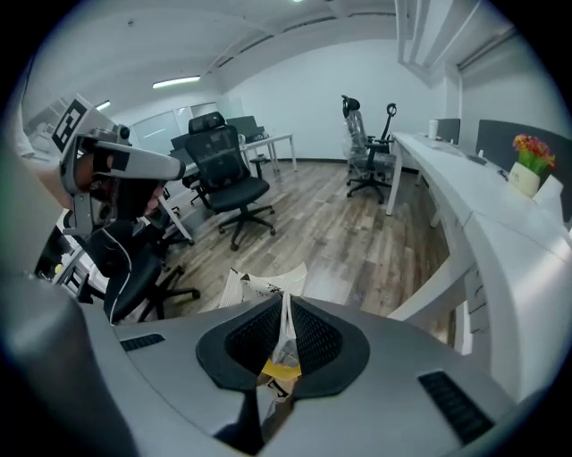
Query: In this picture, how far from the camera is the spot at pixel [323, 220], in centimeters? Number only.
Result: 130.4
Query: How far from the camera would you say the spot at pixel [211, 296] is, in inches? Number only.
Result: 33.6
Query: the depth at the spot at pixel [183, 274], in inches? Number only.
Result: 41.3
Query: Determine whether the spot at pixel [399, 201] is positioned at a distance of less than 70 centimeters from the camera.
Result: No
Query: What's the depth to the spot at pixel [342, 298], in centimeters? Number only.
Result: 70.9
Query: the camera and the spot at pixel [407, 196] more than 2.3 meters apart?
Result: No
